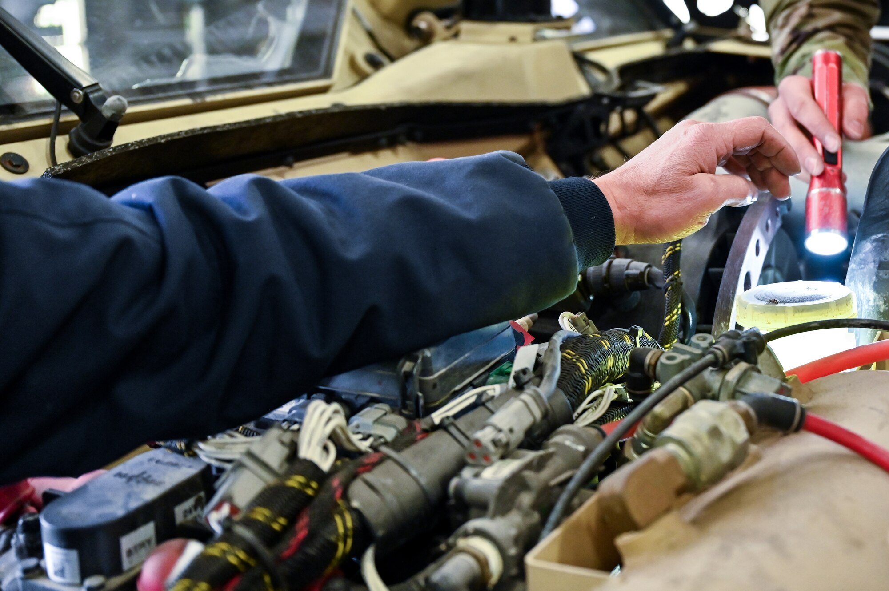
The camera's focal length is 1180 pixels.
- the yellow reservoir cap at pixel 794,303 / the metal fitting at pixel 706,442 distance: 0.330 metres
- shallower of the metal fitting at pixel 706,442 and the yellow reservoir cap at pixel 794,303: the metal fitting
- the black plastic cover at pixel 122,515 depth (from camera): 0.814 metres
